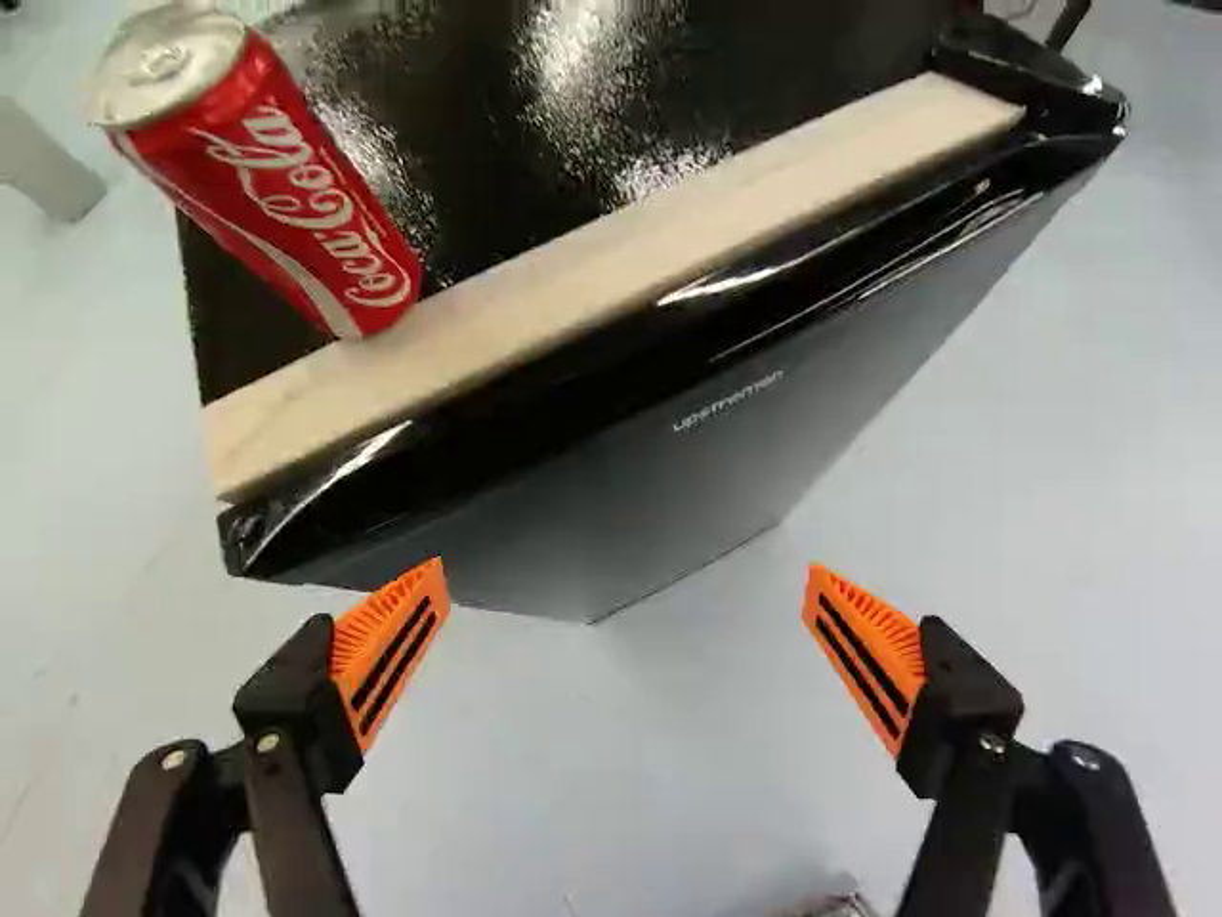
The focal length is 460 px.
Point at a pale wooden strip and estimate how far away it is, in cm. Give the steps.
Position in the image: (613, 247)
Edge pixels: (207, 459), (986, 93)
Span in pixels = √((986 - 207)² + (459 - 93)²) = 861 px
Real span ≈ 43.9 cm
Depth = focal length · real span / span in pixels = 460 · 43.9 / 861 = 23.5 cm
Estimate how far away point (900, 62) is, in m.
0.250
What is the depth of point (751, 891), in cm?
76.1
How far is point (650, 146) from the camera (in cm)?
25.4
